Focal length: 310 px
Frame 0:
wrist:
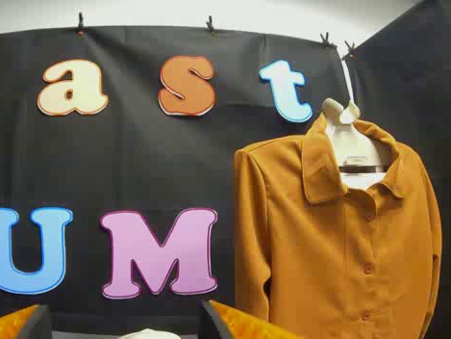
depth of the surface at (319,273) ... 46.7 cm.
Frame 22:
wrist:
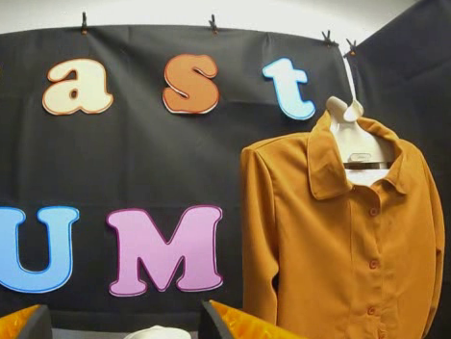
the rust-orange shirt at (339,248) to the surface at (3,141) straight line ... 100.7 cm.
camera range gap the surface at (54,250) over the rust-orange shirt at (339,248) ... 34.7 cm.
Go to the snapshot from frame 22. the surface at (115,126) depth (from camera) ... 98.7 cm.
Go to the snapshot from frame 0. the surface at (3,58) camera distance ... 86.7 cm.
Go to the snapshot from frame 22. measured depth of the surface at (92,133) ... 95.7 cm.
